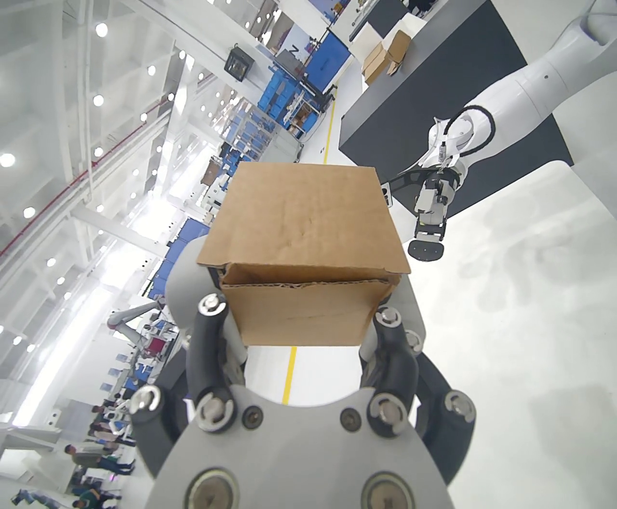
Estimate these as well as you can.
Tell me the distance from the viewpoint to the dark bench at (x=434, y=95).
88.7 centimetres

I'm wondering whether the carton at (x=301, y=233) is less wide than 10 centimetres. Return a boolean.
True

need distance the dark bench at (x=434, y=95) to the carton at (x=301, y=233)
114.8 centimetres

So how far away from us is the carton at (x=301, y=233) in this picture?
10.3 centimetres

